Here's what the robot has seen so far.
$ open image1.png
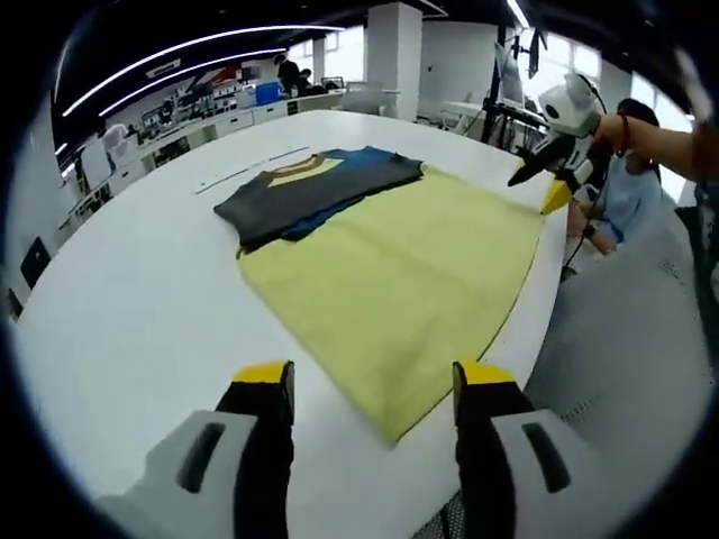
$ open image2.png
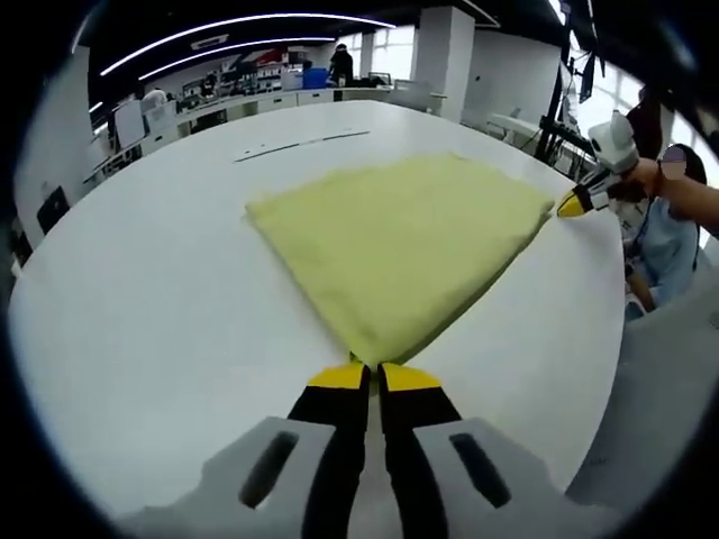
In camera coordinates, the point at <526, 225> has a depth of 241mm.
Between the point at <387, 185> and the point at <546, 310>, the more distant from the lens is the point at <387, 185>.
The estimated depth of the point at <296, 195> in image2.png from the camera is 253mm.
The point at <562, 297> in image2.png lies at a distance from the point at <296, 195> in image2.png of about 300mm.
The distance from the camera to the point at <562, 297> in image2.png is 169mm.
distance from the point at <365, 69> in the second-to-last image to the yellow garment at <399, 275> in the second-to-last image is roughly 5008mm
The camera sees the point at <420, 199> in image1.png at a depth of 320mm.
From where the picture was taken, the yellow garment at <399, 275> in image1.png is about 218mm away.
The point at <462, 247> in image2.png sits 202mm from the camera.
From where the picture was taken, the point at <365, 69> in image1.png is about 3435mm away.
